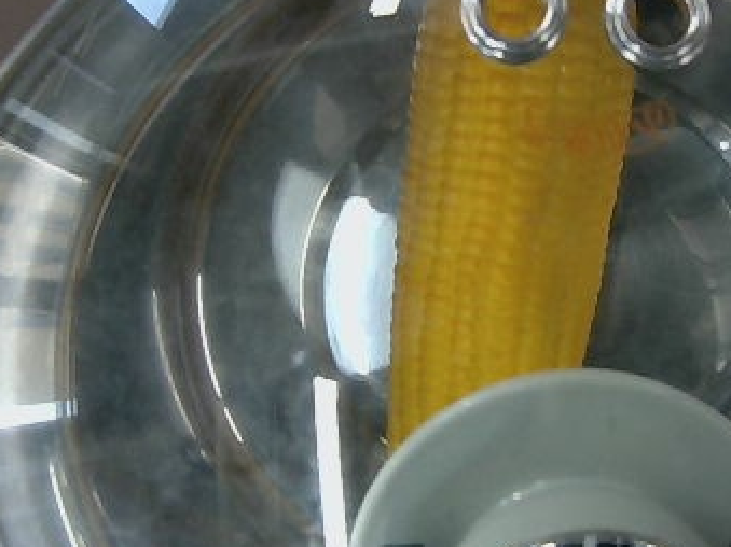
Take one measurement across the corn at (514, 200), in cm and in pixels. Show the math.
Real size ≈ 4.7 cm
Opposite edges: (404, 190), (610, 209)
Size in the image = √((610 - 404)² + (209 - 190)²) = 207 px
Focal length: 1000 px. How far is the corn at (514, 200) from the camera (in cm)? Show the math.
Depth = focal length · real size / size in the image = 1000 · 4.7 / 207 = 22.7 cm
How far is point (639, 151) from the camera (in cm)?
27.3
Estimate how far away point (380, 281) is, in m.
0.273
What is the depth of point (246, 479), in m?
0.257
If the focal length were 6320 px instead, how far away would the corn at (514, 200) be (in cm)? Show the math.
Depth = focal length · real size / size in the image = 6320 · 4.7 / 207 = 143.5 cm
